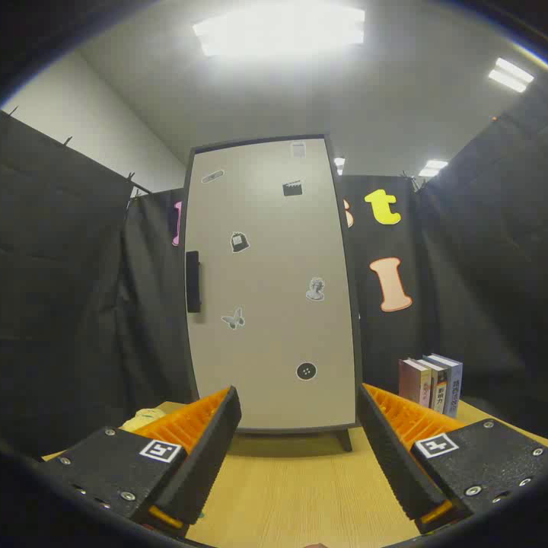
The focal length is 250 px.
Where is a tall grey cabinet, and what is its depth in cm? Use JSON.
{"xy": [271, 289], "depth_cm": 46.9}
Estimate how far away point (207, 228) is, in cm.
48.8
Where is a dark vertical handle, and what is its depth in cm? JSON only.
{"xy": [193, 281], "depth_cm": 45.8}
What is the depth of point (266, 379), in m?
0.430
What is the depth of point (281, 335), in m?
0.451
